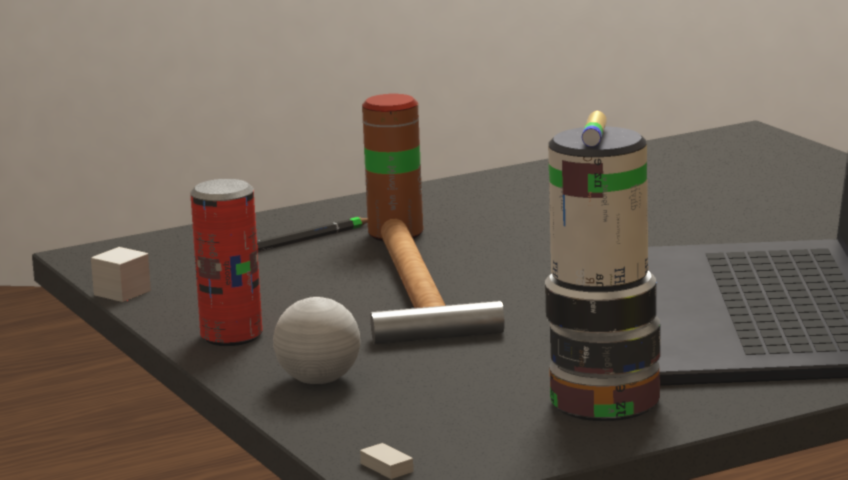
(1) How far does the can seen at <226, 262> sit from the pencil seen at <310, 233>? A rough figure will do.
Solution: The distance is about 1ft.
(2) Depth check: is the block seen at <386, 461> in front of the pencil seen at <310, 233> from the camera's point of view? (Y/N)
Solution: Y
(3) Let me know the depth of the can seen at <226, 262>. A rough figure will do.
Solution: That's 7ft.
(4) Depth estimate for the point at <239, 282>, please. A rough figure will do.
Solution: It's roughly 7ft from the lens.
(5) how far away is the point at <820, 290> from the camera in this shot
A rough figure will do.
Solution: Its depth is about 7ft.
